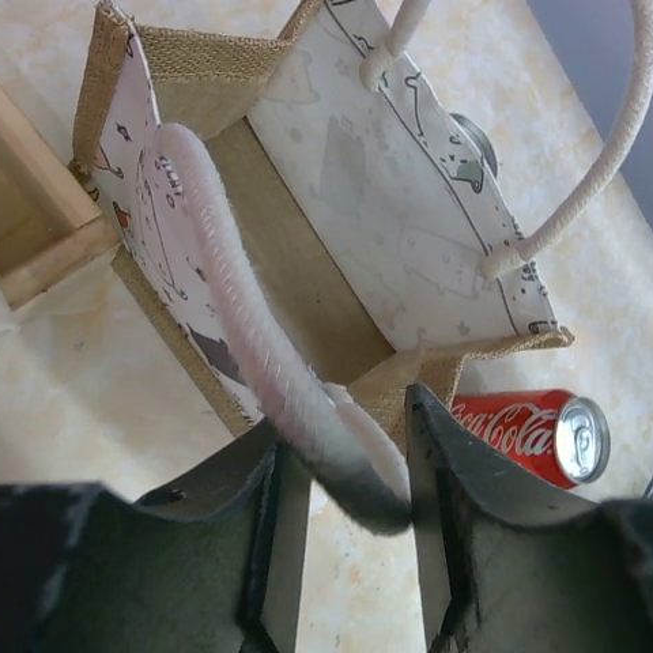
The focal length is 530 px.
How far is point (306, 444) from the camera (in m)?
0.10
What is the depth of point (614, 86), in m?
0.60
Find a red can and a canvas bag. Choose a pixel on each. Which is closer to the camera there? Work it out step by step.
Red can: at (551, 431), depth ~ 32.1 cm
Canvas bag: at (210, 78), depth ~ 25.5 cm
Depths: 25.5 < 32.1
Closer to the camera: canvas bag
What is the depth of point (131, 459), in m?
0.30
